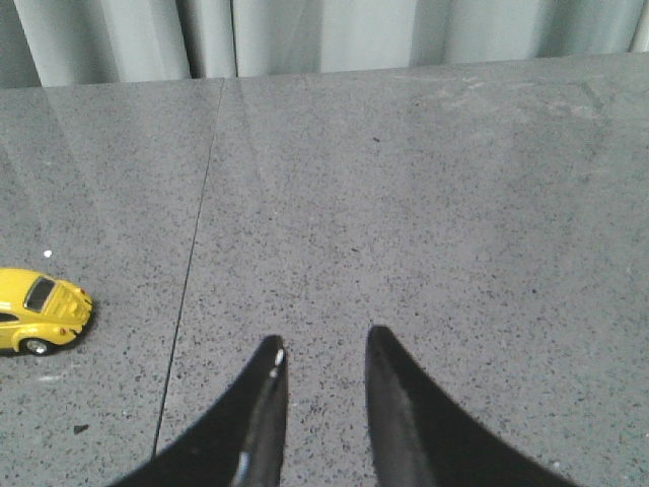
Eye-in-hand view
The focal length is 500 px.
I need to line up with the yellow beetle. How far sideways? Use a full sentence.
Laterally, the yellow beetle lies away from the gripper tips by 169 millimetres left.
Along the approach direction, how far is the yellow beetle past the fingertips? Use a full sentence.
Along the gripper's pointing direction, the yellow beetle lies ahead of the fingertips by 167 millimetres.
